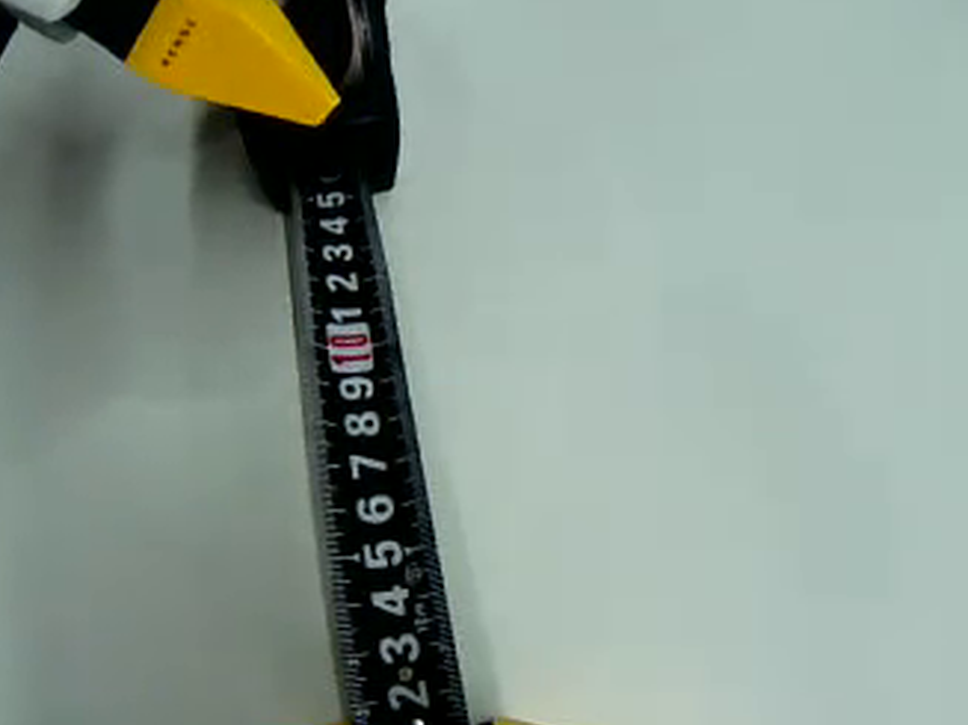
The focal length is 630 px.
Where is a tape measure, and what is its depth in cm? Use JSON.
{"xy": [398, 661], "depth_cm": 11.7}
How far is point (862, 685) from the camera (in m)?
0.122
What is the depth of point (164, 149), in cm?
19.5
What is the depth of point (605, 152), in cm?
18.2
